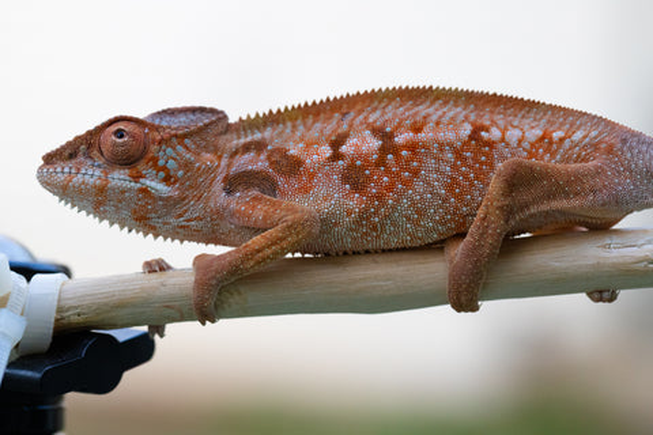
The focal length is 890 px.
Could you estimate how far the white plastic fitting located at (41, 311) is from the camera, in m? 0.24
